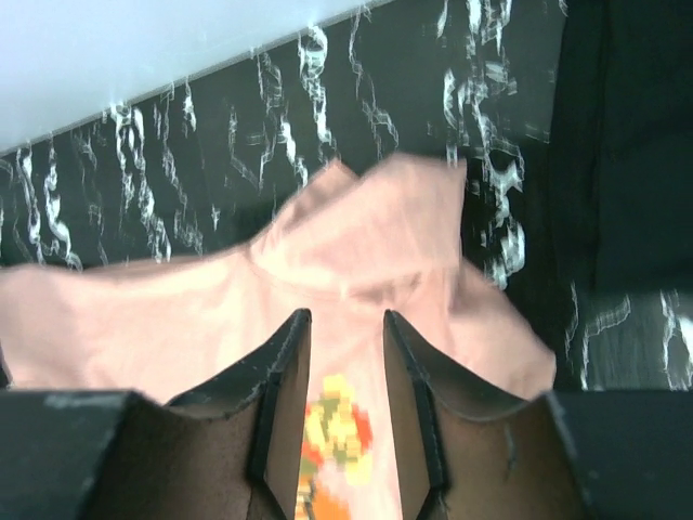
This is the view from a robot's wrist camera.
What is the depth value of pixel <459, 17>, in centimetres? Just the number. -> 30.4
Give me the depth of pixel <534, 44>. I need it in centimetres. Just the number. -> 29.0
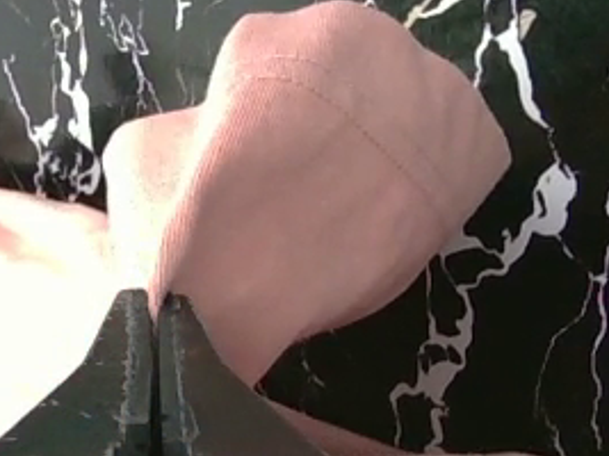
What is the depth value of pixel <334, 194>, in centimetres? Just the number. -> 17.1
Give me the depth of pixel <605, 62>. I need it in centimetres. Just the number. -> 24.3
